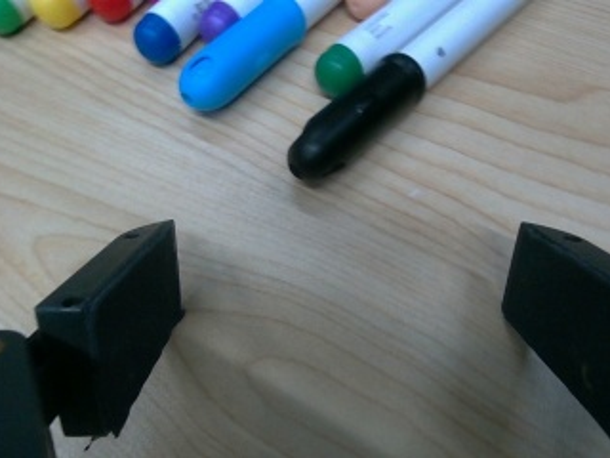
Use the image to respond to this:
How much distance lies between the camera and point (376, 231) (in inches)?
4.38

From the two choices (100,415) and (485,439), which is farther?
(485,439)

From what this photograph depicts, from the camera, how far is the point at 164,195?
0.12 metres

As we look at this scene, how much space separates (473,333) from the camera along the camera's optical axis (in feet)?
0.32

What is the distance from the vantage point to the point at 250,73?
126 mm

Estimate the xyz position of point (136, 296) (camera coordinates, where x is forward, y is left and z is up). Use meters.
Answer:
(0.071, 0.029, -0.012)

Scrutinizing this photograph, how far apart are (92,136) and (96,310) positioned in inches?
3.37

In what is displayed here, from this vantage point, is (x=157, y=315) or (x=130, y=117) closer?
(x=157, y=315)

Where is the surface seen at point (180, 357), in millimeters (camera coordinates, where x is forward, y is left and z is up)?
(96, 29, -30)

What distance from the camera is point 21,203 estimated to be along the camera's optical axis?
0.379 feet

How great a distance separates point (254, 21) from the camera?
4.98 inches

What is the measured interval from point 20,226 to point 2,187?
0.01 meters

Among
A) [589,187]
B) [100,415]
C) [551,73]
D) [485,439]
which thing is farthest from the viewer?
[551,73]

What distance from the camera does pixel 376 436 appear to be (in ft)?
0.29

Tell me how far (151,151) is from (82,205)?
2.5 centimetres

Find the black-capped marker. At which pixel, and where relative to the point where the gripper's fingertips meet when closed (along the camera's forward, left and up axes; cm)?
(355,119), offset (-0.3, -0.6, 3.5)

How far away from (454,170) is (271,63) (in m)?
0.07

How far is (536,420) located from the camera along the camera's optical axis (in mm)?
90
